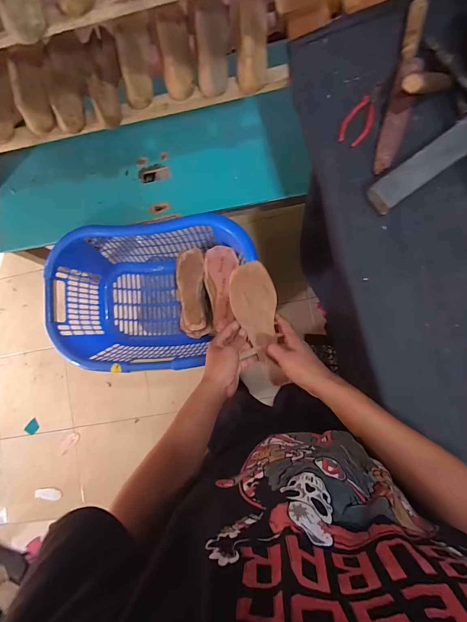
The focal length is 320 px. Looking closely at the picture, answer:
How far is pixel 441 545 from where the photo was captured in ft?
0.847

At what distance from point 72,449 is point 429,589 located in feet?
5.454

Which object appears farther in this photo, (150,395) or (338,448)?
(150,395)

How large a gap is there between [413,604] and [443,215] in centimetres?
53.4

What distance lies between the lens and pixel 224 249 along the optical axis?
3.080 ft

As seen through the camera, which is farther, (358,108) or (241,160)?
(241,160)

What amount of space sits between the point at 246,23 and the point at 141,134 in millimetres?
418

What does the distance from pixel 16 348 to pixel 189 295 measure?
4.097ft

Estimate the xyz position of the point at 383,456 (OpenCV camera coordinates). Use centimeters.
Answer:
(19.7, 19.2, 42.2)

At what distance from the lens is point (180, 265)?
3.187 ft

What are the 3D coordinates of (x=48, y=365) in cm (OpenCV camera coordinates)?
(-93.3, 27.8, 159.3)

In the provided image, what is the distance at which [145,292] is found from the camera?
1.109m

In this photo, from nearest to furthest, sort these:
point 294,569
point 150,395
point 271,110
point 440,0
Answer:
point 294,569 < point 440,0 < point 271,110 < point 150,395

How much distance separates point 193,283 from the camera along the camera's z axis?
957mm

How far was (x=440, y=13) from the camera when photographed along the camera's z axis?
60.6 centimetres

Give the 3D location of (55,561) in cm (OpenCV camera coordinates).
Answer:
(-14.8, 20.8, 26.1)

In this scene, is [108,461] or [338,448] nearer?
[338,448]

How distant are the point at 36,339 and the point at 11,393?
29.6 centimetres

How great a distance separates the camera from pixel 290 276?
1.476 metres

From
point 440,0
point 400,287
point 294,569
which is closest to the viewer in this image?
point 294,569

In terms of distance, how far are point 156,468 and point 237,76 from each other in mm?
704

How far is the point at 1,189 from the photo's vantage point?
3.149ft

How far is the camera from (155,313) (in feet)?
3.627
